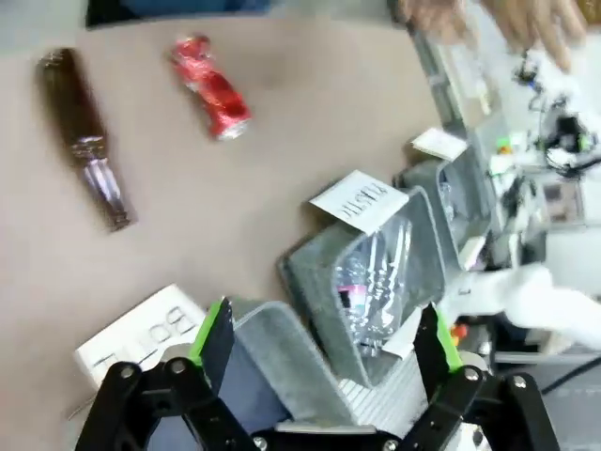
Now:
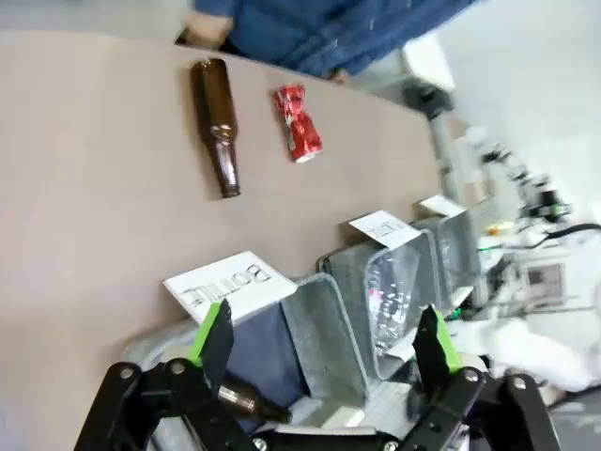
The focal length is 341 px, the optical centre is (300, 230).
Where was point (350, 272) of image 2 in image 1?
[315, 278]
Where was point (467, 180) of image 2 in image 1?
[469, 95]
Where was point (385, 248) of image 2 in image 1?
[361, 234]
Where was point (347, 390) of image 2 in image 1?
[332, 414]
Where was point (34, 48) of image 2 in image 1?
out of view
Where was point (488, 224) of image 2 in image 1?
[497, 140]
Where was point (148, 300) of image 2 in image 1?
[64, 375]
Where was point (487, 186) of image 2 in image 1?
[493, 98]
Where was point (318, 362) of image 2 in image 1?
[292, 388]
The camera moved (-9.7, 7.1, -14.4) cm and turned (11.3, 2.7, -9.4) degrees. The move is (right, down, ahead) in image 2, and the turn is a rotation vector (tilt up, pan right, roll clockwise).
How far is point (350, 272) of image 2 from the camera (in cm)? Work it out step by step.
In image 1: (315, 278)
Lens distortion: small
Corrected for the turn = (315, 278) rotated by (-11.3, -2.7, 9.4) degrees = (285, 350)
Shift in y = 350 - 272 = 78 px
Pixels from centre = 350 - 230 = 120 px
Depth = (focal length × move down - pixels from centre × move ahead) / shift = (341 × 7.1 - 120 × (-14.4)) / 78 = (2421.1 - (-1728)) / 78 = 4149.1 / 78 = 53.2 cm
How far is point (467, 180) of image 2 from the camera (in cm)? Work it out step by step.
In image 1: (469, 95)
Lens distortion: too large to triangulate
Depth by eye ≈ 197.3 cm
